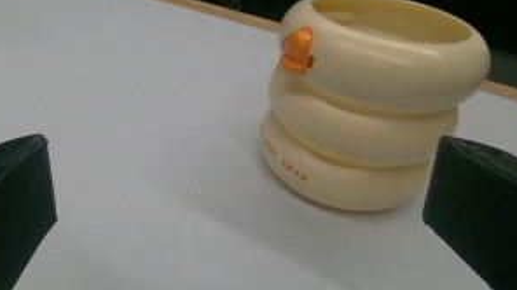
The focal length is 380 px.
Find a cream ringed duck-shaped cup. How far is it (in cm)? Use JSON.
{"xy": [369, 103], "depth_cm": 17.1}
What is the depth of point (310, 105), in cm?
18.8
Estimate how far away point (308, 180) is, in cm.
20.2
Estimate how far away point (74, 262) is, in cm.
17.6
